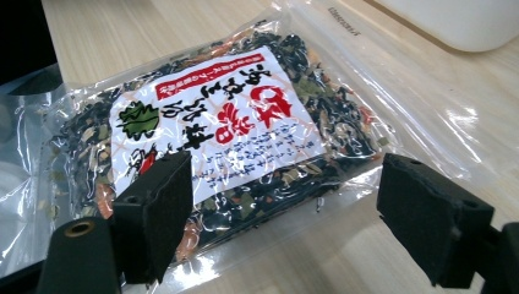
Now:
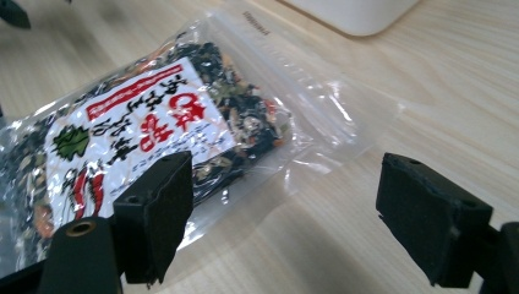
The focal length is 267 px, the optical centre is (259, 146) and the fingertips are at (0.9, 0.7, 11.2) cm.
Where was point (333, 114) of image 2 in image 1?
[442, 136]
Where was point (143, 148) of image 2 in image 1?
[220, 139]
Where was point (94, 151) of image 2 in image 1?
[164, 133]
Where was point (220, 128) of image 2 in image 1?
[309, 130]
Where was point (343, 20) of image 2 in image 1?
[450, 31]
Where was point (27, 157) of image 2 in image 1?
[90, 128]
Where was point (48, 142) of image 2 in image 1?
[113, 116]
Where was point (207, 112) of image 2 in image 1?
[294, 110]
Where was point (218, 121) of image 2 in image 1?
[307, 123]
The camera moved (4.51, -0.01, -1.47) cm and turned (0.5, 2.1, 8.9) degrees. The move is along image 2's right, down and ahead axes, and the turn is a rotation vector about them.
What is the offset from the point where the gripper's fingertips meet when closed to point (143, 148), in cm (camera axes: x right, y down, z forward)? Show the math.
Same point in image 1: (220, 139)
Lens distortion: small
Corrected for the turn = (220, 139) rotated by (-0.5, -2.1, -8.9) degrees = (210, 148)
Disparity in x = 210 − 143 = 67 px
Pixels from centre = 210 − 259 = -49 px
Depth = (focal length × move right − pixels from centre × move ahead) ÷ disparity = (267 × 4.51 − (-49) × (-1.47)) ÷ 67 = (1204.17 − 72.03) ÷ 67 = 1132.14 ÷ 67 = 16.9 cm
Right of the camera = (x − centre x) × depth ÷ focal length = (143 − 259) × 16.9 ÷ 267 = -7.3 cm
Down from the camera = (y − centre y) × depth ÷ focal length = (148 − 146) × 16.9 ÷ 267 = 0.1 cm
From the fingertips = (right, down, depth) − fingertips = (-7.3, 0.1, 16.9) − (0.9, 0.7, 11.2) = (-8.2, -0.6, 5.7) cm
Between the fingers? no
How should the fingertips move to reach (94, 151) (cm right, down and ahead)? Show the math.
Same point in image 1: (164, 133)
Lens distortion: small
Corrected for the turn = (164, 133) rotated by (-0.5, -2.1, -8.9) degrees = (152, 151)
Disparity in x = 152 − 94 = 58 px
Pixels from centre = 152 − 259 = -107 px
Depth = (focal length × move right − pixels from centre × move ahead) ÷ disparity = (267 × 4.51 − (-107) × (-1.47)) ÷ 58 = (1204.17 − 157.29) ÷ 58 = 1046.88 ÷ 58 = 18.0 cm
Right of the camera = (x − centre x) × depth ÷ focal length = (94 − 259) × 18.0 ÷ 267 = -11.1 cm
Down from the camera = (y − centre y) × depth ÷ focal length = (151 − 146) × 18.0 ÷ 267 = 0.3 cm
From the fingertips = (right, down, depth) − fingertips = (-11.1, 0.3, 18.0) − (0.9, 0.7, 11.2) = (-12.0, -0.4, 6.8) cm
Between the fingers? no
